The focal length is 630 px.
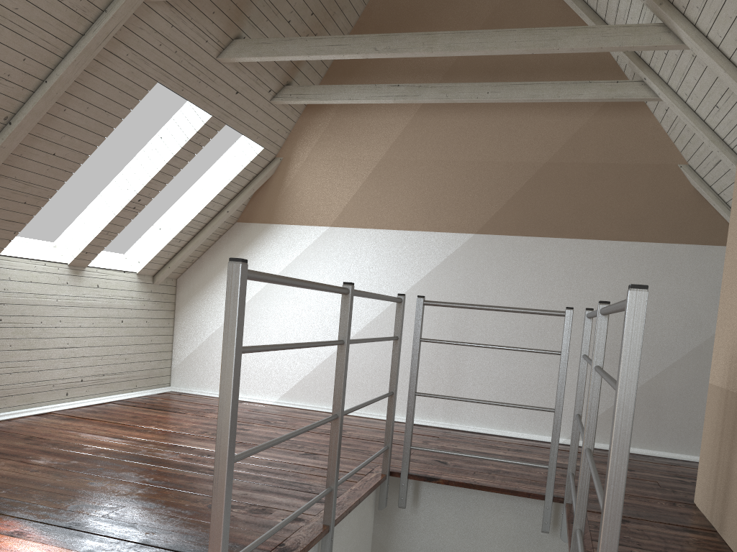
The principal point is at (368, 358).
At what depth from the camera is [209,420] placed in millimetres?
3812

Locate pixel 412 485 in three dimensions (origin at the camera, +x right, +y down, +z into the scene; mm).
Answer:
(229, 661, 3281)

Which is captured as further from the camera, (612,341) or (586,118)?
(612,341)

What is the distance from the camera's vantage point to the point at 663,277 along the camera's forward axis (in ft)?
12.6

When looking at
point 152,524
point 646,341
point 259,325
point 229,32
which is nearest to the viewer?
point 152,524

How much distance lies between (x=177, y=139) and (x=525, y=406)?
91.5 inches

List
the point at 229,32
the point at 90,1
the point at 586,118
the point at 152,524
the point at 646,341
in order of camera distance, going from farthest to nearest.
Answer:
the point at 646,341, the point at 586,118, the point at 229,32, the point at 90,1, the point at 152,524

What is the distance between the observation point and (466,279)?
4165 millimetres

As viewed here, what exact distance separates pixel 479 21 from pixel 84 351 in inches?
117

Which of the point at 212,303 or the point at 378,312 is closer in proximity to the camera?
the point at 378,312

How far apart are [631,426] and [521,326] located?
300 cm

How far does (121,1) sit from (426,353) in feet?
8.68

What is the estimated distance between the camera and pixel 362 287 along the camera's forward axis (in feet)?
14.3

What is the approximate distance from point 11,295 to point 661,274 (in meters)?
3.69

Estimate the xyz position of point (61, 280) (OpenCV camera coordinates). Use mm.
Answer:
(-1772, -448, 3654)

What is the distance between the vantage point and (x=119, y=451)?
2.89m

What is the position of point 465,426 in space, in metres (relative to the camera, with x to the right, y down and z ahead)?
(0.64, 0.45, 4.19)

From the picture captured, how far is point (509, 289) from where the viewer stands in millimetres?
4091

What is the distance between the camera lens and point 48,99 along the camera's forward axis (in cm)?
255

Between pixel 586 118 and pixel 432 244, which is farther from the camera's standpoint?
pixel 432 244

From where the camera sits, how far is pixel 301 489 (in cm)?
254

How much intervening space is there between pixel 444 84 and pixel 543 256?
127cm

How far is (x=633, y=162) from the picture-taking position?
3.57 meters
